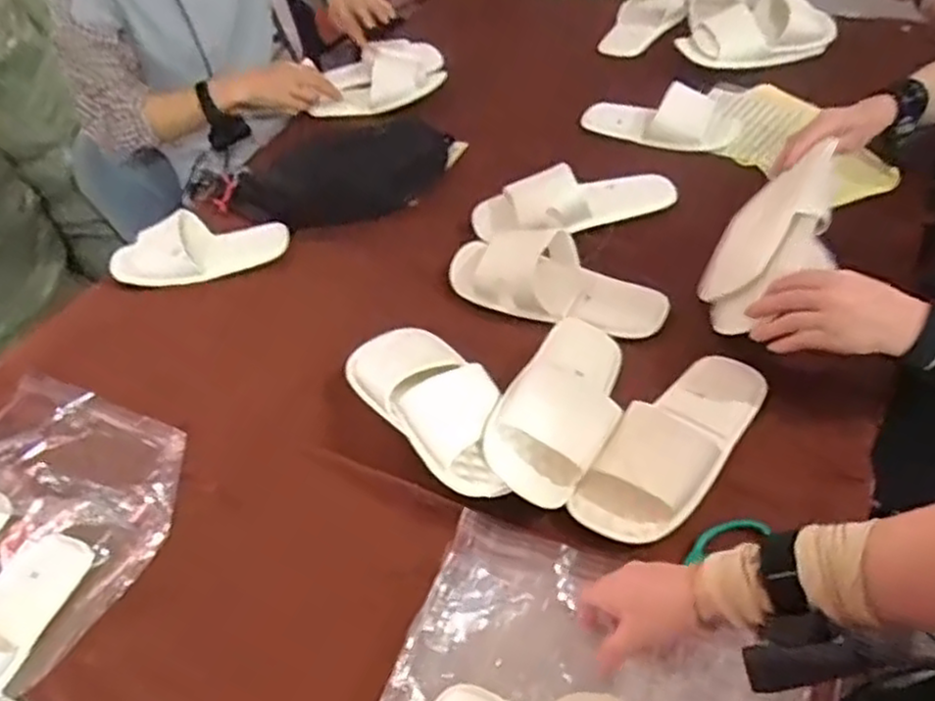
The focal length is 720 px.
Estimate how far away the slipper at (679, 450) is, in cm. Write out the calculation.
Edges: (728, 357), (610, 540)
Real span across the line of sight ≈ 21.1 cm
Span in pixels = √((728 − 610)² + (540 − 357)²) = 218 px
Depth = focal length × real span / span in pixels = 720 × 21.1 / 218 = 69.7 cm
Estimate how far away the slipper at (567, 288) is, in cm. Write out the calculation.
Edges: (451, 259), (669, 303)
Real span across the line of sight ≈ 26.6 cm
Span in pixels = √((669 − 451)² + (303 − 259)²) = 222 px
Depth = focal length × real span / span in pixels = 720 × 26.6 / 222 = 86.3 cm
